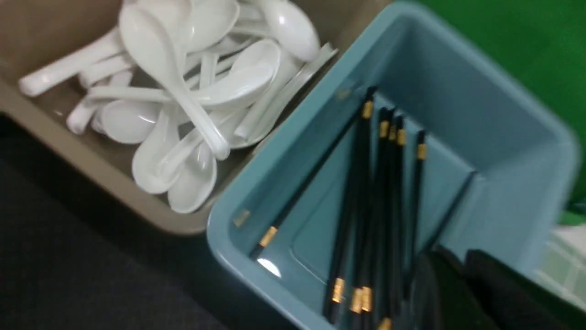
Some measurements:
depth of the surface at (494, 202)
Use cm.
Looks like 42.5 cm.
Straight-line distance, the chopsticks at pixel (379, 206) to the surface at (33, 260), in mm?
~296 mm
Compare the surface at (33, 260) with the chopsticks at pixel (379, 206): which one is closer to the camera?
The closer one is the surface at (33, 260).
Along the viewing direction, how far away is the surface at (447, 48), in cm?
About 38.6 cm from the camera.
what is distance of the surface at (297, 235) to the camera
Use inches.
Roughly 15.1 in.
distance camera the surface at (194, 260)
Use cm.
Depth: 35.2 cm.
